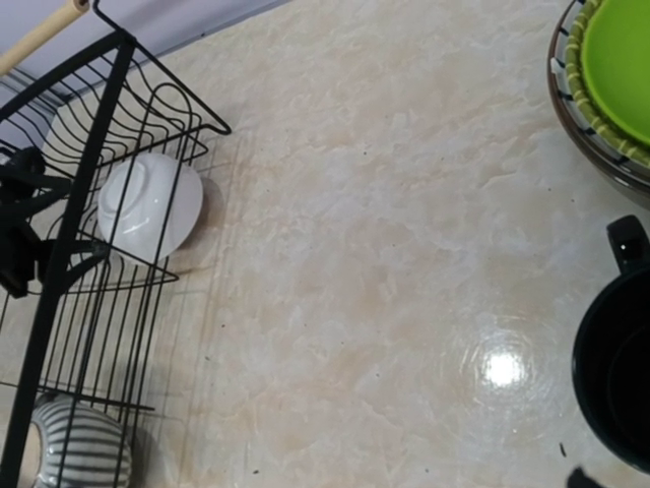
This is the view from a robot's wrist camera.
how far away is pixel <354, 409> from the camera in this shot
339 mm
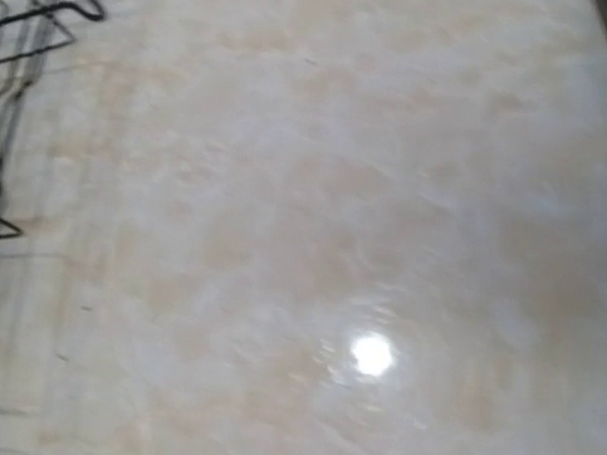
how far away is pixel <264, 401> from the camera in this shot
298 mm
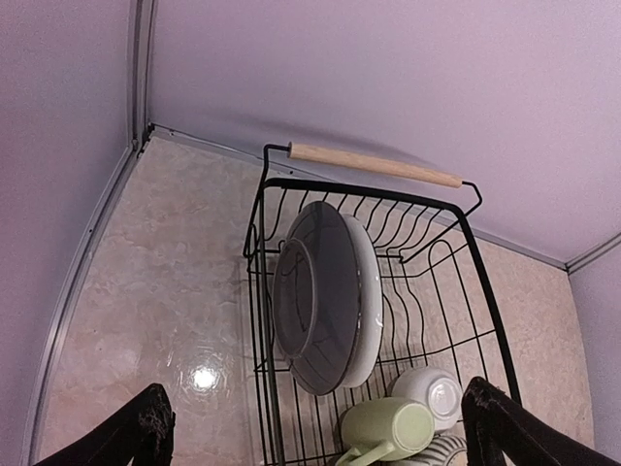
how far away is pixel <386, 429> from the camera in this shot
313 mm
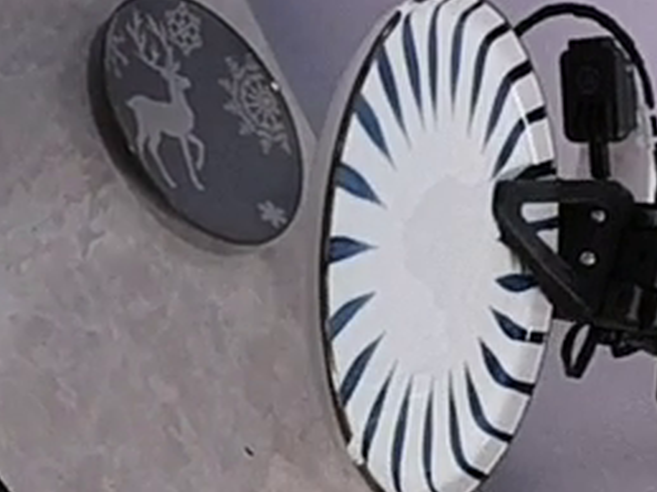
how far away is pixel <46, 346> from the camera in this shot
499 mm
